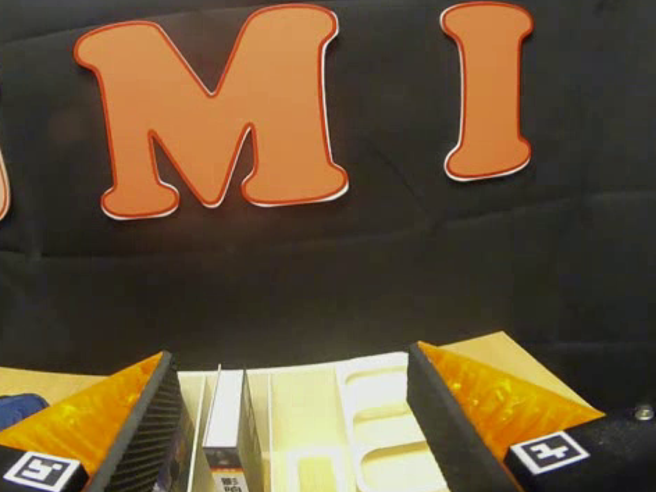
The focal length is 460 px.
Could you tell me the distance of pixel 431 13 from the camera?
561 mm

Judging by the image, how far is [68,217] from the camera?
62.8 cm

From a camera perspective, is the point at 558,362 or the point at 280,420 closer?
the point at 280,420

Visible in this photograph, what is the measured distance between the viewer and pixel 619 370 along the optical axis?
0.91 m

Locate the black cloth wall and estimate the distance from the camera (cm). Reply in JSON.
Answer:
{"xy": [242, 261], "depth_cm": 71.4}

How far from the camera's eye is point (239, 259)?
71.0 cm

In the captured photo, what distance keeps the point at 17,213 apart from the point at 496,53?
0.83 m

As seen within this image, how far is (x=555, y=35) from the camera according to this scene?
611 millimetres

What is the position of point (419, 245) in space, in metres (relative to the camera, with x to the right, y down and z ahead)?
(0.156, 0.002, 0.758)

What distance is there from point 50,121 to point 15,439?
2.042ft

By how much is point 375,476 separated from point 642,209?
80.0 centimetres

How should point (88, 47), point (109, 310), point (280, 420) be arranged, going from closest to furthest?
point (88, 47)
point (280, 420)
point (109, 310)

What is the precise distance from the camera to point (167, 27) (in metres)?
0.51

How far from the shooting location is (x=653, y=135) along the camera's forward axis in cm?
71.8

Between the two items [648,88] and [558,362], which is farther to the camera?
[558,362]

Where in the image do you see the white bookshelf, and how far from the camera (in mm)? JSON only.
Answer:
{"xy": [374, 463], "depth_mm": 418}

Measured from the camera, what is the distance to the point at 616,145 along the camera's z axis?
28.86 inches

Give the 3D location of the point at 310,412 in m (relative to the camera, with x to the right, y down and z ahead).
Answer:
(-0.017, 0.272, 0.603)

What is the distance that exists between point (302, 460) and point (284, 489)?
0.06m
